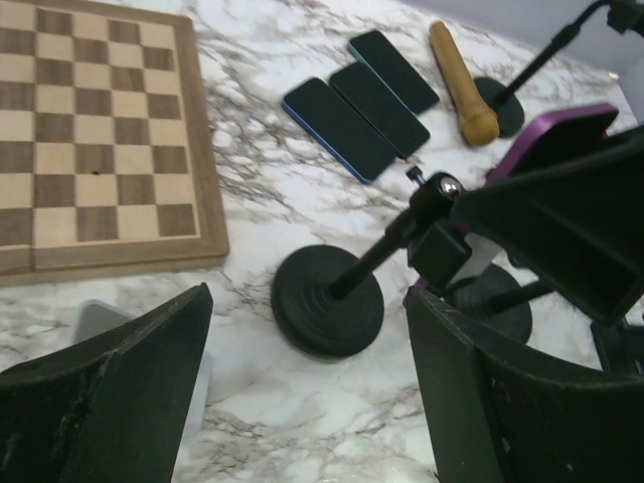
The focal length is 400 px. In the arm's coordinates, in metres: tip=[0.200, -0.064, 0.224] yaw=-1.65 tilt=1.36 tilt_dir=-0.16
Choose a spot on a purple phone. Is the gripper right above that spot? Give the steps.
Purple phone: at (565, 135)
Spot straight below the gripper: (227, 377)
Error right in the image ≈ 0.097 m
Error up in the image ≈ 0.066 m
Image right, in the arm's axes = (cos(yaw), sin(yaw)) = (cos(-1.65), sin(-1.65)) = (-0.079, -0.997)
Image up, in the arm's axes = (-sin(yaw), cos(yaw)) = (0.997, -0.079)
Move = error right × image right + error up × image up = 0.097 × (-0.079, -0.997) + 0.066 × (0.997, -0.079) = (0.058, -0.102) m
Target = tip + move = (0.200, -0.064) + (0.058, -0.102) = (0.258, -0.166) m
Length of the move = √(0.058² + (-0.102)²) = 0.117 m
Lined up (within 0.02 m)? 0.117 ≥ 0.02, so no
